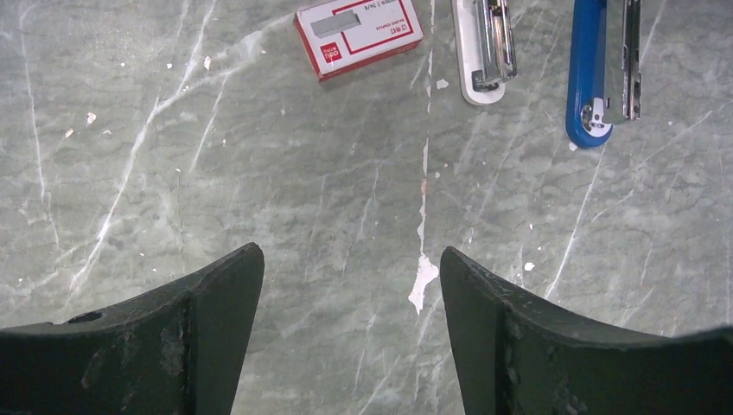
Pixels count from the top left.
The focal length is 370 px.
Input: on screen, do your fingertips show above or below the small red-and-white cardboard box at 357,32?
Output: In the picture, the fingertips are below the small red-and-white cardboard box at 357,32.
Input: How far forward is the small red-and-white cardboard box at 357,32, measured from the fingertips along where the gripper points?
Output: 13.5 centimeters in the pointing direction.
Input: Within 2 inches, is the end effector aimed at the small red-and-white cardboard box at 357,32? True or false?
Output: True
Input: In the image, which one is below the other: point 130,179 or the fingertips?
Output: In the image, the fingertips are below point 130,179.
